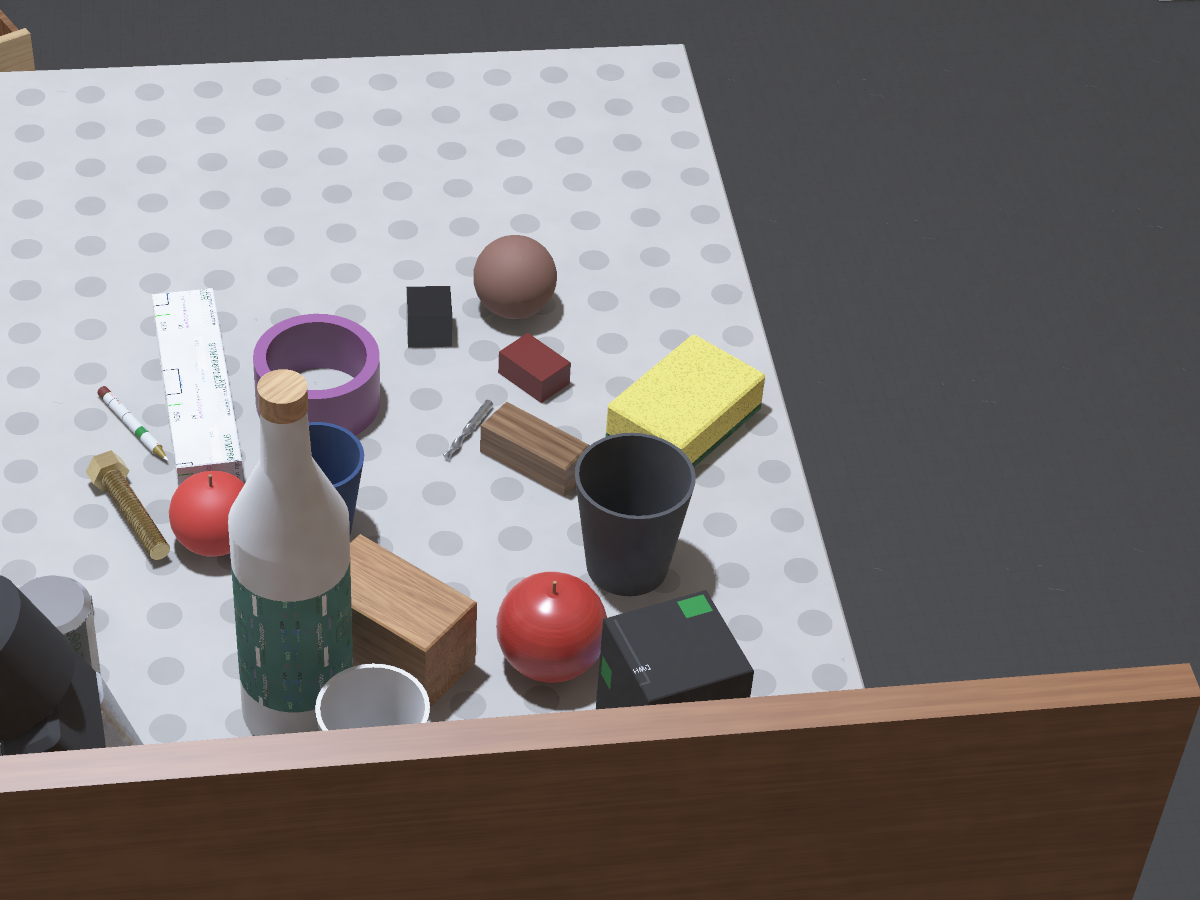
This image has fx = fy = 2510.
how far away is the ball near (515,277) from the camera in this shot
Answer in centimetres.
196 cm
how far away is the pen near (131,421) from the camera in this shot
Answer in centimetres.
189 cm
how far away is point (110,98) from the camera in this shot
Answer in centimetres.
219 cm
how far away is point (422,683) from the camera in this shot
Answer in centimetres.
170 cm
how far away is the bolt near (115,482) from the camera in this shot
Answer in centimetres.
183 cm
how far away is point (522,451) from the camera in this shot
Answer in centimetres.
187 cm
